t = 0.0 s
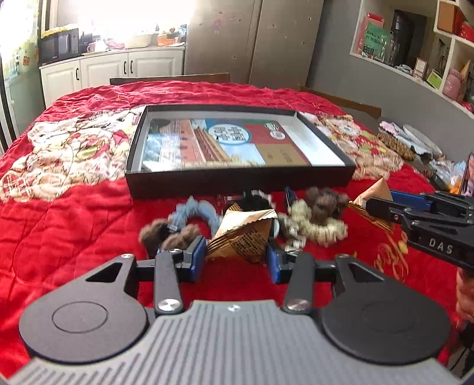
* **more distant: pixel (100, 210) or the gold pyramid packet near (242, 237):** pixel (100, 210)
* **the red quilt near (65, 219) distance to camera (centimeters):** 20
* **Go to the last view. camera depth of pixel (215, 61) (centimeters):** 130
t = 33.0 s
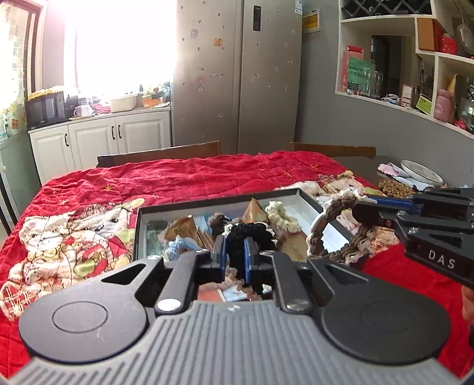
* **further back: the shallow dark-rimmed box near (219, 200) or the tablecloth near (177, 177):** tablecloth
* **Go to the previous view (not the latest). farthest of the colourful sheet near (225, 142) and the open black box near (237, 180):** colourful sheet
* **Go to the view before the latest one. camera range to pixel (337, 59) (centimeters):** 122
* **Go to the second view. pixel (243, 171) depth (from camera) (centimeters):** 61
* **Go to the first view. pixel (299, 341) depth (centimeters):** 4
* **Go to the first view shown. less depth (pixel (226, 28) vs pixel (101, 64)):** pixel (226, 28)
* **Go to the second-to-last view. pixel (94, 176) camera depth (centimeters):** 26
